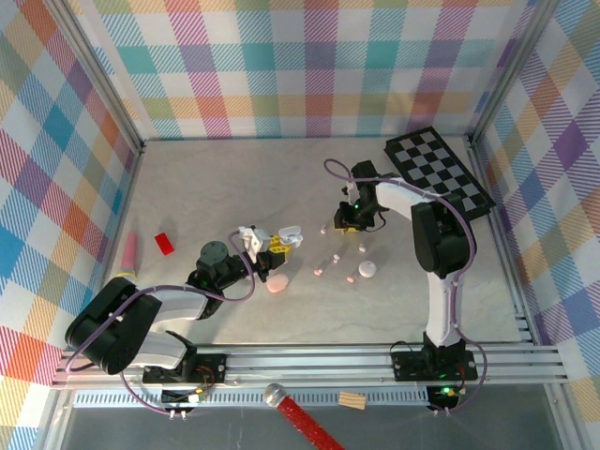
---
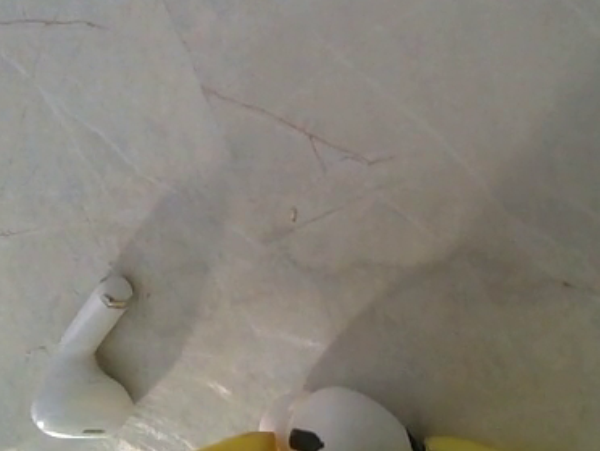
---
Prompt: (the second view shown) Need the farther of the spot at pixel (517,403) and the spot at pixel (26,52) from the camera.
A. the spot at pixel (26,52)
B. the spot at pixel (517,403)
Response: A. the spot at pixel (26,52)

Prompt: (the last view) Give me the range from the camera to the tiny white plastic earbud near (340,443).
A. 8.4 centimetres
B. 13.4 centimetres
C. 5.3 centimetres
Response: A. 8.4 centimetres

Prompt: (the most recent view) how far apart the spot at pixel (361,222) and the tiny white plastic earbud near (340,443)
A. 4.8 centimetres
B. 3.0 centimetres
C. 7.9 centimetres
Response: B. 3.0 centimetres

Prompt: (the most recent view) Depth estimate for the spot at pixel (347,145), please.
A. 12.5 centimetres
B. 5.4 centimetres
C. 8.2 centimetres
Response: C. 8.2 centimetres

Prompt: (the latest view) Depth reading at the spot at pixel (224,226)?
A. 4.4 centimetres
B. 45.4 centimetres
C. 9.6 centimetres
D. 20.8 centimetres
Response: C. 9.6 centimetres

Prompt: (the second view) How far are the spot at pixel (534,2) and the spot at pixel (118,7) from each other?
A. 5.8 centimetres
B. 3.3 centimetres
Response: A. 5.8 centimetres

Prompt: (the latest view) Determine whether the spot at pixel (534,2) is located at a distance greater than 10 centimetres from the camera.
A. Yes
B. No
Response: B. No

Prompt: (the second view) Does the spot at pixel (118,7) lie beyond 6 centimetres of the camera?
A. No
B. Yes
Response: B. Yes

